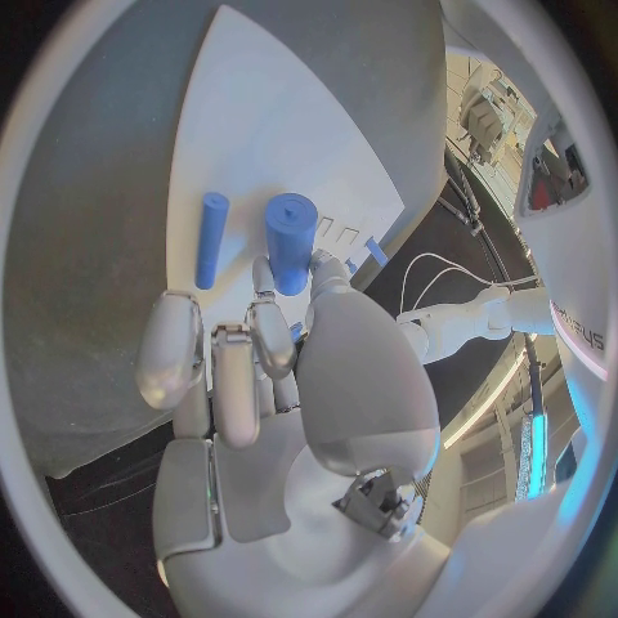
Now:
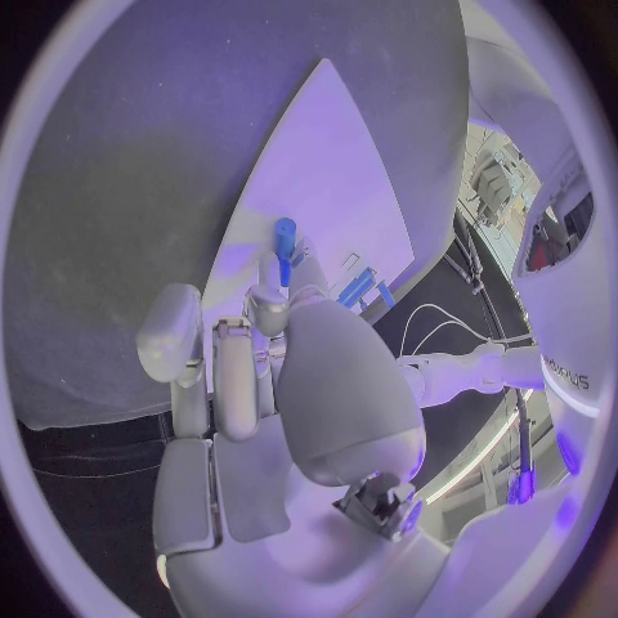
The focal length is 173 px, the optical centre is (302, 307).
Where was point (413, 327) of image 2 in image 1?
[412, 280]
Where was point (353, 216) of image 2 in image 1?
[317, 176]
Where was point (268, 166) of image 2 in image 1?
[187, 154]
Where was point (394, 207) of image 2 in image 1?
[369, 156]
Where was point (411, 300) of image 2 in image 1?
[406, 252]
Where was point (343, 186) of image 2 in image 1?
[293, 144]
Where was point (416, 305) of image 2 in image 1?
[412, 257]
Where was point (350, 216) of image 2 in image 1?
[313, 177]
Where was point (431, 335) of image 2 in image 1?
[432, 285]
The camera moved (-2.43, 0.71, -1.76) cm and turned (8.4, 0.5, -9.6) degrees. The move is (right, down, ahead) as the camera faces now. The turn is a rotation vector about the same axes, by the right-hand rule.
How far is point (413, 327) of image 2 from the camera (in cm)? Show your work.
In image 1: (412, 280)
Lens distortion: too large to triangulate
Depth by eye ≈ 68.4 cm
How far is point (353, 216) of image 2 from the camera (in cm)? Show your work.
In image 1: (317, 176)
Lens distortion: too large to triangulate
Depth by eye ≈ 14.4 cm
